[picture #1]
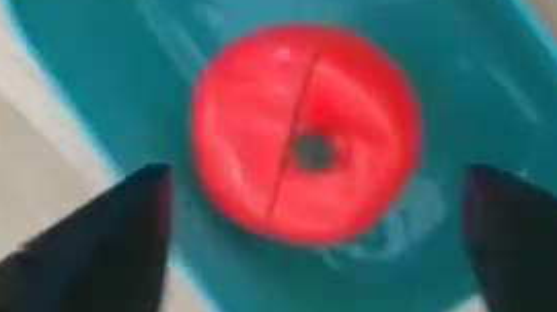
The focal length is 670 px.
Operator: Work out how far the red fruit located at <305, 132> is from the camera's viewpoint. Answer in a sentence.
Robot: From the viewpoint of this photo, the red fruit located at <305, 132> is 153 mm away.
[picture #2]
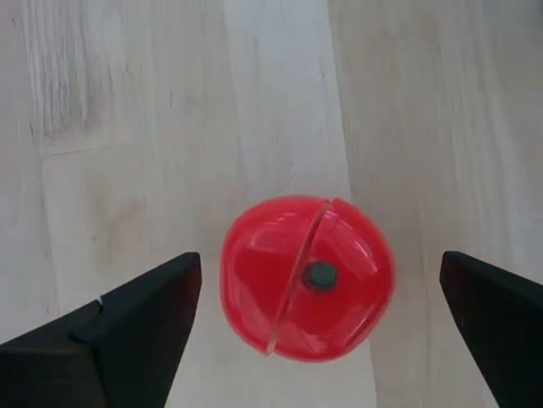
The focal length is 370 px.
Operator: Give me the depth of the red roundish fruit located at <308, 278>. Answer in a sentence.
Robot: Along the camera's viewing axis, the red roundish fruit located at <308, 278> is 112 mm out.
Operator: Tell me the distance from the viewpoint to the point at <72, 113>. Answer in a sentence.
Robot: The camera sees the point at <72, 113> at a depth of 168 mm.
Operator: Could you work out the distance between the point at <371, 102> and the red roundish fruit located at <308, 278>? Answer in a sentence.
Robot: The 3D distance between the point at <371, 102> and the red roundish fruit located at <308, 278> comes to 86 mm.
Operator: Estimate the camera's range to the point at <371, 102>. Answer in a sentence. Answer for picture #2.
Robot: The point at <371, 102> is at a depth of 156 mm.
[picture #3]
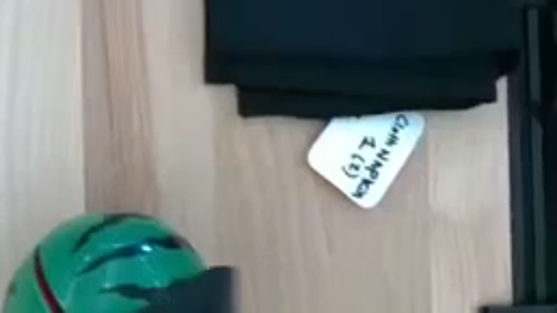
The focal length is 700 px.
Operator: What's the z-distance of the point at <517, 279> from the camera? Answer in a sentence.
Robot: From where the picture was taken, the point at <517, 279> is about 308 mm away.
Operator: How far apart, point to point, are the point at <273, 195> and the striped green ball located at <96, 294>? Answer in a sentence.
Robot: From the point at <273, 195> to the striped green ball located at <96, 294> it is 93 mm.
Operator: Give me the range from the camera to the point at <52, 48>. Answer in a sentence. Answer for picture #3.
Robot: Looking through the camera, the point at <52, 48> is about 247 mm away.
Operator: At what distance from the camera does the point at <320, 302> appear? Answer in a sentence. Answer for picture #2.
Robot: The camera depth at the point at <320, 302> is 112 mm.
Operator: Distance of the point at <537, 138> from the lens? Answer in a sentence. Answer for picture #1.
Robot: The camera depth at the point at <537, 138> is 194 mm.
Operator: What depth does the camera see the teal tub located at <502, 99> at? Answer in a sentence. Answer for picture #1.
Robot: From the lens, the teal tub located at <502, 99> is about 194 mm away.
